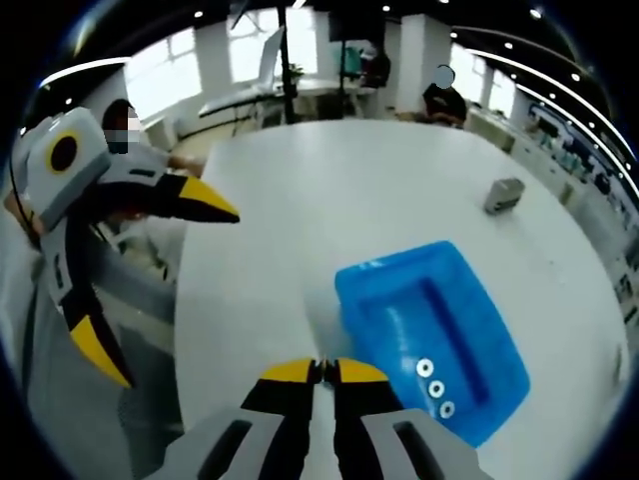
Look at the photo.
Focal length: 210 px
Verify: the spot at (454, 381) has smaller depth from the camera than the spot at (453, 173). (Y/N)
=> Y
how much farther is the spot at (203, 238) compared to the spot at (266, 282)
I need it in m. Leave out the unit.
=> 0.042
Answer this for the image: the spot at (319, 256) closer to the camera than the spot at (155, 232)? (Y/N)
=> Y
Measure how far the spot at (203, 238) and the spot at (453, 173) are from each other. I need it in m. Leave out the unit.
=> 0.505
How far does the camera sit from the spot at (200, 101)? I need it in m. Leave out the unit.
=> 2.542
